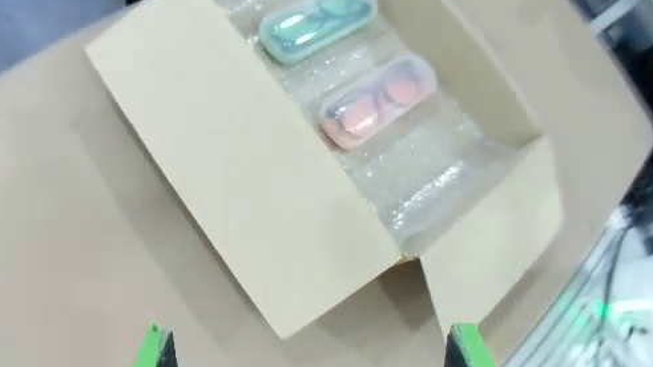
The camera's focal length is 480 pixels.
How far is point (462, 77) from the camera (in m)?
0.562
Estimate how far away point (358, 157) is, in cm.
52.9
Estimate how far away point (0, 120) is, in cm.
43.8
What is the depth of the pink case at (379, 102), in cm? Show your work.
Real size ≈ 6.2 cm
Opposite edges: (362, 77), (393, 122)
Size in pixels = √((393 - 362)² + (122 - 77)²) = 55 px
Depth = focal length × real size / size in pixels = 480 × 6.2 / 55 = 54.1 cm
